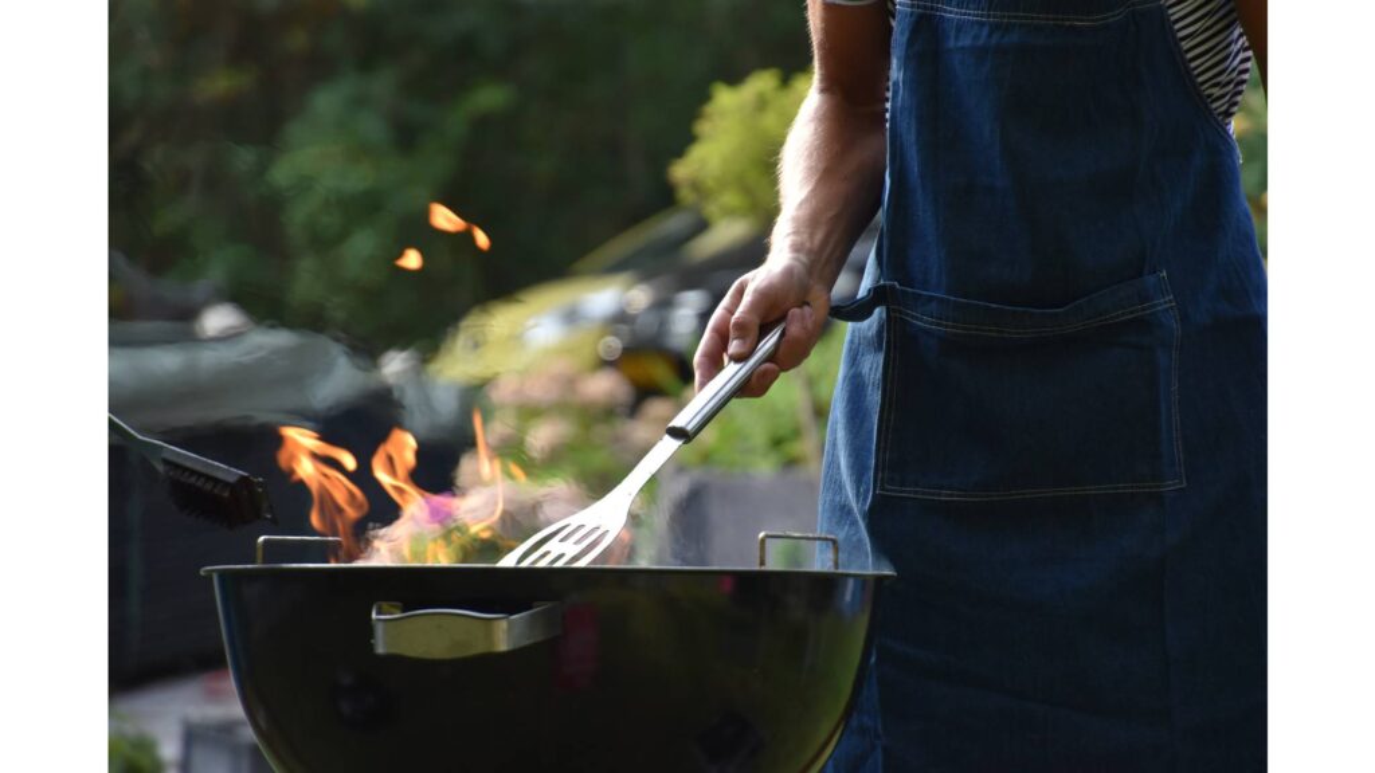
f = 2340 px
> Figure out the length of the apron pocket. (in feet)
0.8 ft
> I want to know how far the apron pocket is from the camera. (in feet)
6.5 ft
